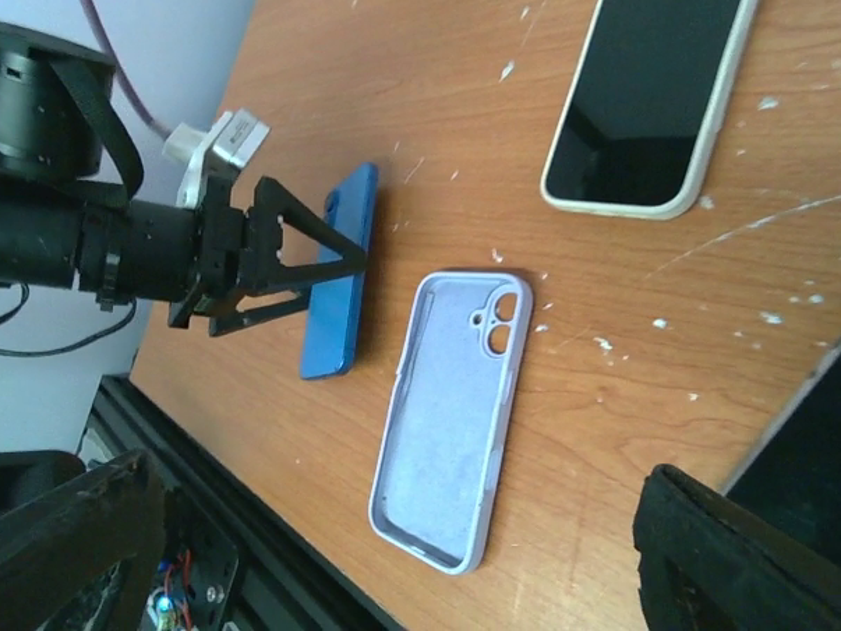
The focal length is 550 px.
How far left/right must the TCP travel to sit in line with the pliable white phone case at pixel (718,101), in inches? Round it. Just about 5 inches right.
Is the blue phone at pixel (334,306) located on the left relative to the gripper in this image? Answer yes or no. Yes.
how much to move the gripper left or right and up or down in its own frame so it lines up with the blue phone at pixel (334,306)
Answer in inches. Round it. Move the gripper 2 inches left and 4 inches down.
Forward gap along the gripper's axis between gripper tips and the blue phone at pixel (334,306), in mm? Approx. 238 millimetres.
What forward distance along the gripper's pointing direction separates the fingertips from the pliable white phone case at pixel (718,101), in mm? It's 172 millimetres.
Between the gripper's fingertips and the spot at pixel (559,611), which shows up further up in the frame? In the frame, the gripper's fingertips appear further up.
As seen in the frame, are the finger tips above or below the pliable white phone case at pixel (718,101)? The finger tips appear below the pliable white phone case at pixel (718,101) in the frame.
